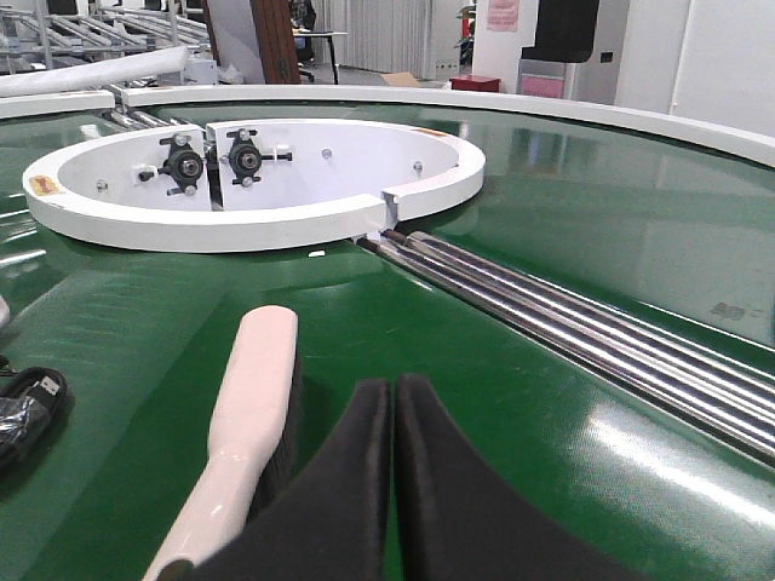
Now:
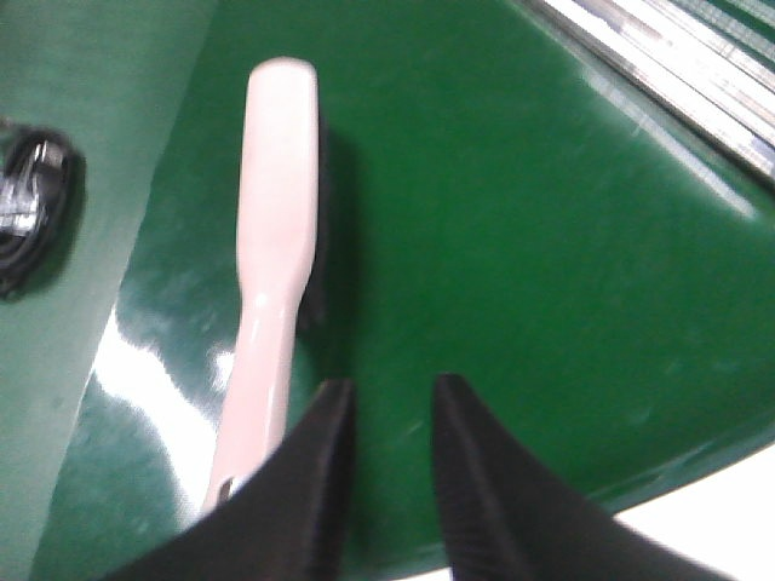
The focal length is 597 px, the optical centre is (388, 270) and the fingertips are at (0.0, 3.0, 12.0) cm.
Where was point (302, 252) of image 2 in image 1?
[272, 420]
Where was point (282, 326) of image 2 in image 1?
[246, 468]
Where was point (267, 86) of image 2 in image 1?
[256, 319]
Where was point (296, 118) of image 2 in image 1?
[278, 337]
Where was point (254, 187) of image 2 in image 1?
[234, 379]
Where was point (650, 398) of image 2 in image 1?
out of view
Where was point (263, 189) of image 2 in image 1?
[242, 380]
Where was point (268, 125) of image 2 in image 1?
[253, 341]
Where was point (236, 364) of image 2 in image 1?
[195, 491]
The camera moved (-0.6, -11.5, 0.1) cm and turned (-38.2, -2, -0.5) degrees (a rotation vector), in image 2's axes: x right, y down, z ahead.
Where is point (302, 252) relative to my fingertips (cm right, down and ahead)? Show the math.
Same point in image 1: (272, 420)
Lens distortion: small
With the camera's turn undone = (272, 420) rotated by (38.2, 2, 0.5) degrees = (288, 2)
Disparity in y = 2 - 252 = -250 px
Pixels from centre = 2 - 270 = -268 px
Depth = (focal length * move down - pixels from centre * move ahead) / disparity = (597 * (-11.5) - (-268) * 0.1) / (-250) = (-6865.5 - (-26.8)) / (-250) = -6838.7 / (-250) = 27.4 cm
Right of the camera = (x - centre x) * depth / focal length = (302 - 388) * 27.4 / 597 = -3.9 cm
Down from the camera = (y - centre y) * depth / focal length = (252 - 270) * 27.4 / 597 = -0.8 cm
From the fingertips = (right, down, depth) - fingertips = (-3.9, -0.8, 27.4) - (0.0, 3.0, 12.0) = (-3.9, -3.8, 15.4) cm
Between the fingers? no
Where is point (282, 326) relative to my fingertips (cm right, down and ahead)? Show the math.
Same point in image 1: (246, 468)
Lens distortion: small
With the camera's turn undone = (246, 468) rotated by (38.2, 2, 0.5) degrees = (267, 53)
Disparity in y = 53 - 326 = -273 px
Pixels from centre = 53 - 270 = -217 px
Depth = (focal length * move down - pixels from centre * move ahead) / disparity = (597 * (-11.5) - (-217) * 0.1) / (-273) = (-6865.5 - (-21.7)) / (-273) = -6843.8 / (-273) = 25.1 cm
Right of the camera = (x - centre x) * depth / focal length = (282 - 388) * 25.1 / 597 = -4.5 cm
Down from the camera = (y - centre y) * depth / focal length = (326 - 270) * 25.1 / 597 = 2.4 cm
From the fingertips = (right, down, depth) - fingertips = (-4.5, 2.4, 25.1) - (0.0, 3.0, 12.0) = (-4.5, -0.6, 13.1) cm
Between the fingers? no
